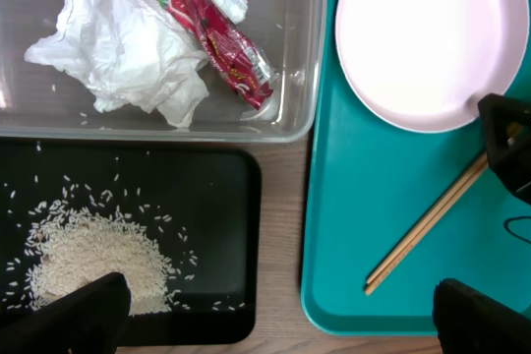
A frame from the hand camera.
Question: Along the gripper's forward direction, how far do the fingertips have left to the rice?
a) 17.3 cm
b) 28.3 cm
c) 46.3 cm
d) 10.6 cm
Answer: a

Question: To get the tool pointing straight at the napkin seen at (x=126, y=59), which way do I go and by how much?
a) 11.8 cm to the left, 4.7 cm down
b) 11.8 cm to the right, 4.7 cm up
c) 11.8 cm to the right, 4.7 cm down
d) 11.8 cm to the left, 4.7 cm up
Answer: d

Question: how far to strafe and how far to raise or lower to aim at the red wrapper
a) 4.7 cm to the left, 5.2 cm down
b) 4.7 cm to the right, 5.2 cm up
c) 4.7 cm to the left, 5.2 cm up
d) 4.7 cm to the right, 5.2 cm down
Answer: c

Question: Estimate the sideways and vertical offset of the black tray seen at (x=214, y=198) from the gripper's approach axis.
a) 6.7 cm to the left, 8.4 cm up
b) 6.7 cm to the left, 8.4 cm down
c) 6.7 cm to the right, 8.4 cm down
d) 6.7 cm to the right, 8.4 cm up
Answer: b

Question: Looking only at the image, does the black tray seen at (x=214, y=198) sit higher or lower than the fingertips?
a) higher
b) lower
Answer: a

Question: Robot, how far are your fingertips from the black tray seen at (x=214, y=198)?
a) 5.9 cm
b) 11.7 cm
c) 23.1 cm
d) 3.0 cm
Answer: c

